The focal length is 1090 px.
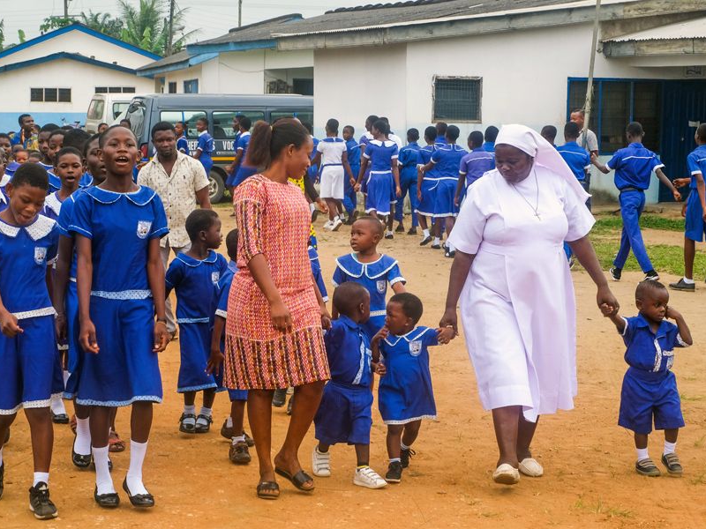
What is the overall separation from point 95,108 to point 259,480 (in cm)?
2125

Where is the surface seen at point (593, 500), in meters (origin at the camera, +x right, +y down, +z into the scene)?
(1.15, 1.13, 5.24)

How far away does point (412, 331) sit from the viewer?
549cm

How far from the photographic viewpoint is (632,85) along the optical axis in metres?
19.4

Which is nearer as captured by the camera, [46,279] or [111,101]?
[46,279]

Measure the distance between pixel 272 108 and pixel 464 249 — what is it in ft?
56.2

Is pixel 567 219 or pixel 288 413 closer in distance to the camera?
pixel 567 219

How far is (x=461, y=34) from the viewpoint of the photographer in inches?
741

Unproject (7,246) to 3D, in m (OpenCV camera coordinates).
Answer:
(-1.54, -0.08, 4.88)

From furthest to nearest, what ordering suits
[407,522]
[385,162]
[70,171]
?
[385,162], [70,171], [407,522]

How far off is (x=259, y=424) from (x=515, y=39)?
595 inches

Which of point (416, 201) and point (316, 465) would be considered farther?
point (416, 201)

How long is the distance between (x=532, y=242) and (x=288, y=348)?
1.33 meters

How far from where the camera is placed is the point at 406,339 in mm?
5462

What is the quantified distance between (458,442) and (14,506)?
8.36 ft

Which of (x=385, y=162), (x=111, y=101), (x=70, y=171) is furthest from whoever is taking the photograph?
(x=111, y=101)

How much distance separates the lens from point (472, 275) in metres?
5.48

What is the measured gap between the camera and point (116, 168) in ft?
16.2

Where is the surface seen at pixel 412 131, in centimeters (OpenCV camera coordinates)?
(87, -195, 1605)

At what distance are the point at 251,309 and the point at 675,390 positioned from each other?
2332 millimetres

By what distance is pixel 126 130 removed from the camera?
16.7 ft

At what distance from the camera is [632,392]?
5730mm

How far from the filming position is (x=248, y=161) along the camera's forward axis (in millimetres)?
5220
